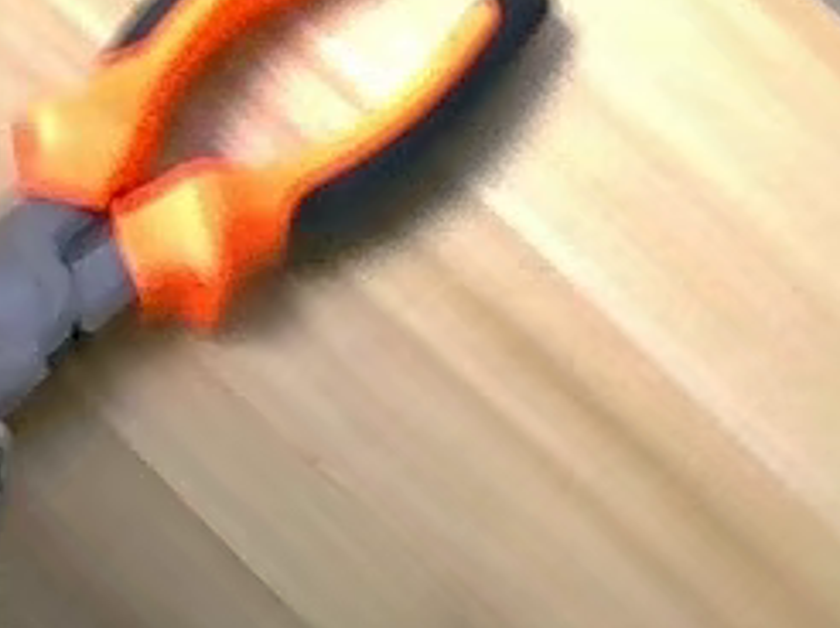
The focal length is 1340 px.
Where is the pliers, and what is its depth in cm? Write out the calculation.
Location: (93, 240)
Endpoints: (53, 96), (239, 292)
Apparent span = √((239 - 53)² + (292 - 96)²) = 270 px
Physical span ≈ 4.3 cm
Distance from the camera = focal length · physical span / apparent span = 1340 · 4.3 / 270 = 21.3 cm
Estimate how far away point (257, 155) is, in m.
0.23
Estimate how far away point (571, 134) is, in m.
0.25
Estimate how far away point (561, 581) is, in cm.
20.8
